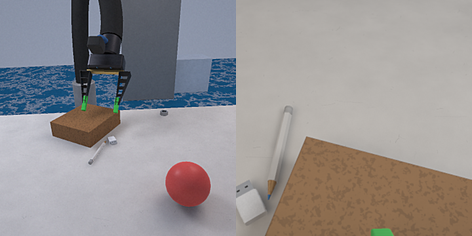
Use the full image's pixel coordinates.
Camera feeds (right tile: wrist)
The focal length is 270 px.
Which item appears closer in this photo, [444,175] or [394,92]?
[444,175]

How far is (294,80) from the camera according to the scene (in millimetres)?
265

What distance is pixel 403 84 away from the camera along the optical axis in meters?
0.277

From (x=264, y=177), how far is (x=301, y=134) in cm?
4.8

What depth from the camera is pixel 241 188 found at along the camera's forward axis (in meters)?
0.183

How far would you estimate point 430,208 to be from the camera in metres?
0.157

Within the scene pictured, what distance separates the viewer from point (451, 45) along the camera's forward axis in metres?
0.327

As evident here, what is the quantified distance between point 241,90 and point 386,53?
16.3 cm

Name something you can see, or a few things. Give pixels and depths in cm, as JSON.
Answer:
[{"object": "pencil", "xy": [279, 150], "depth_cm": 20.4}, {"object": "plug", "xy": [248, 202], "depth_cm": 17.6}]

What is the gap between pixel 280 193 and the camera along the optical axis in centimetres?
19.0

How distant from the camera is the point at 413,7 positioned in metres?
0.378

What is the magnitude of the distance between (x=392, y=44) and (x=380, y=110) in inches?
4.11

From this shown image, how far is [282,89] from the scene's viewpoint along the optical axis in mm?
256

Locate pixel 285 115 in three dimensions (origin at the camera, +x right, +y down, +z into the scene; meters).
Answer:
(-0.059, -0.003, 0.227)

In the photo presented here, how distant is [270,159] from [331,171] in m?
0.068

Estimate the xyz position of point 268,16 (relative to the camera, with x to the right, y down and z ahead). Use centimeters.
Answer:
(-11.0, -13.1, 33.4)
